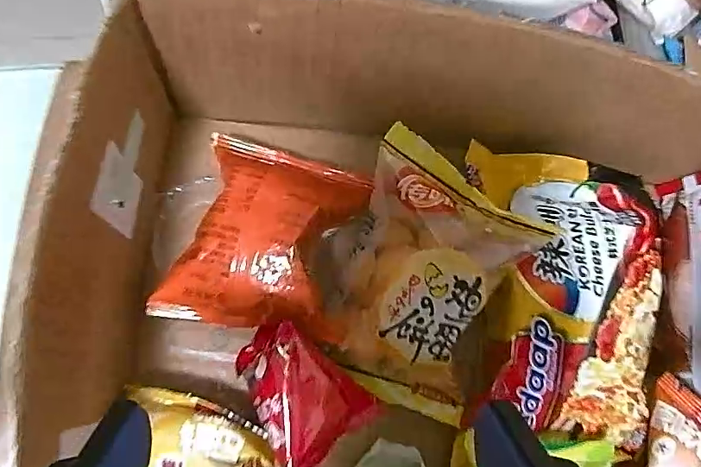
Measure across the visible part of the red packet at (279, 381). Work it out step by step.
Actual size ~ 5.8 cm
Edge pixels: (248, 344), (334, 446)
Size in pixels = sqrt((334 - 248)**2 + (446 - 344)**2) = 133 px
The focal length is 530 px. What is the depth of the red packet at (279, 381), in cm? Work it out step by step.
Distance from the camera = focal length * actual size / size in pixels = 530 * 5.8 / 133 = 23.1 cm
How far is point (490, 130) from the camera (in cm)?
25.5
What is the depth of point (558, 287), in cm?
22.7
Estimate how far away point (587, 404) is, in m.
0.227
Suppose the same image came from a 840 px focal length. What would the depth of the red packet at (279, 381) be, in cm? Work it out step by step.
Distance from the camera = focal length * actual size / size in pixels = 840 * 5.8 / 133 = 36.6 cm
